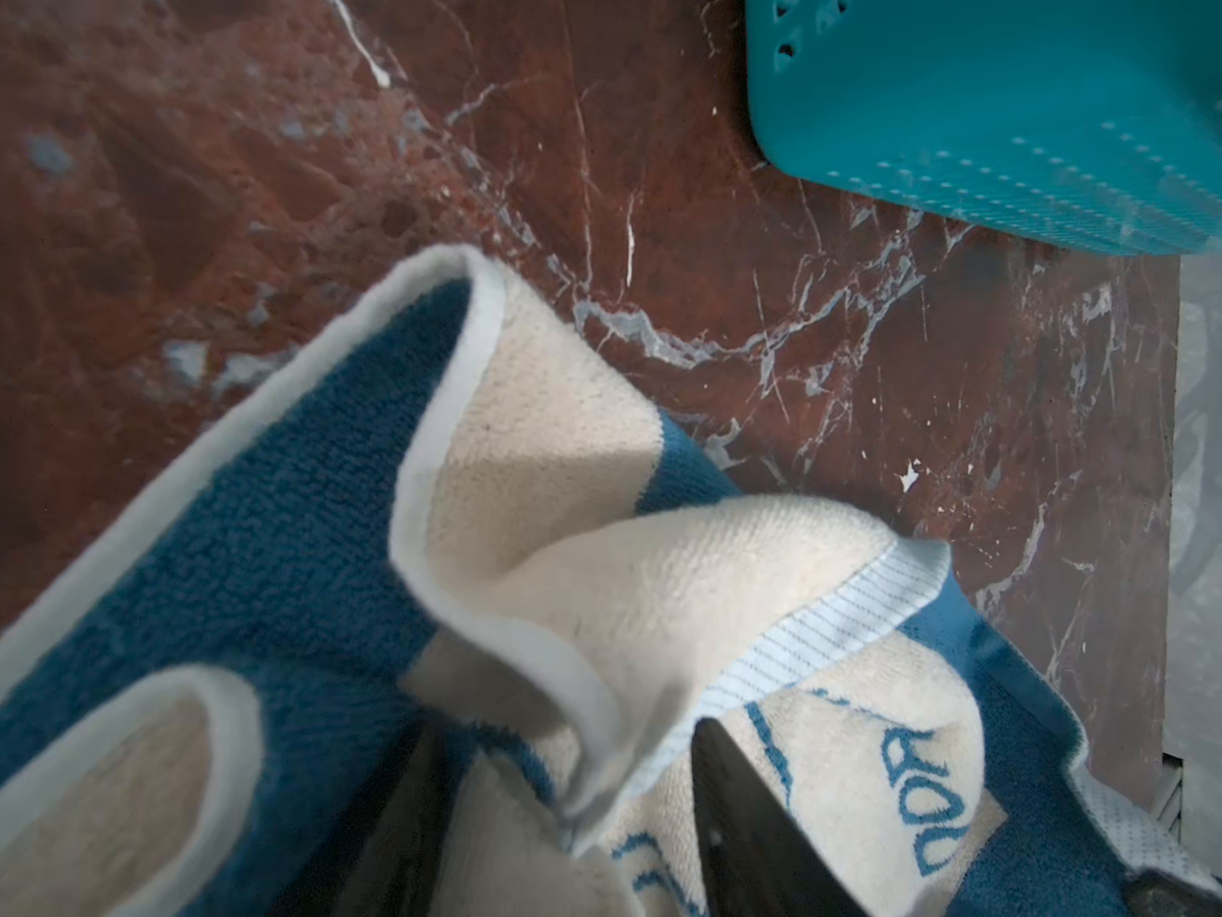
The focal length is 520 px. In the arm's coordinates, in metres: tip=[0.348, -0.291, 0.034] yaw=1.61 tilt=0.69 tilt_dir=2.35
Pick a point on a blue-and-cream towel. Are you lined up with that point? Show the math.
Blue-and-cream towel: at (444, 529)
Where the gripper would land if it went straight down: (562, 754)
Gap right in the image ≈ -0.021 m
Gap up in the image ≈ 0.040 m
Image right, in the arm's axes = (cos(yaw), sin(yaw)) = (cos(1.61), sin(1.61)) = (-0.039, 0.999)
Image up, in the arm's axes = (-sin(yaw), cos(yaw)) = (-0.999, -0.039)
Move = gap right × image right + gap up × image up = -0.021 × (-0.039, 0.999) + 0.040 × (-0.999, -0.039) = (-0.039, -0.023) m
New position = tip + move = (0.348, -0.291) + (-0.039, -0.023) = (0.309, -0.314) m
Distance to move = √((-0.039)² + (-0.023)²) = 0.045 m
Lined up (within 0.02 m)? 0.045 ≥ 0.02, so no
